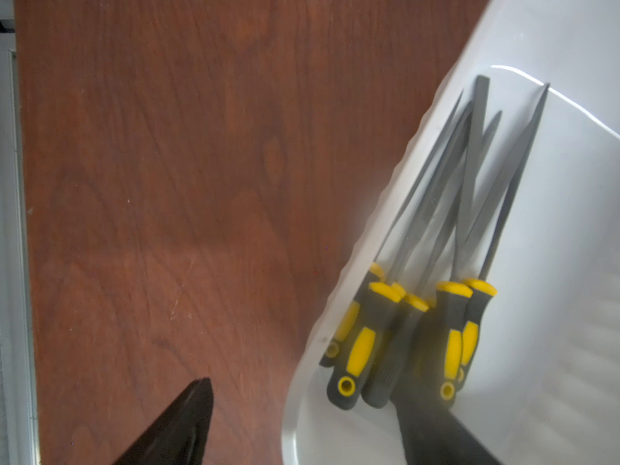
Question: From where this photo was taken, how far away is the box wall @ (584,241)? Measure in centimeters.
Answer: Approximately 16.6 centimeters.

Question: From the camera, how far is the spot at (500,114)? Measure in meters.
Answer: I'd say 0.163 meters.

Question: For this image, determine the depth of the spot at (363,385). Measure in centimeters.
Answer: I'd say 14.2 centimeters.

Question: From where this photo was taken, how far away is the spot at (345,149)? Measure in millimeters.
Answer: I'd estimate 163 millimeters.

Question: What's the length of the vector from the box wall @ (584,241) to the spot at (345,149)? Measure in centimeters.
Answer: I'd say 16.2 centimeters.

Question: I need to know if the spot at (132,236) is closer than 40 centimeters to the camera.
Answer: yes

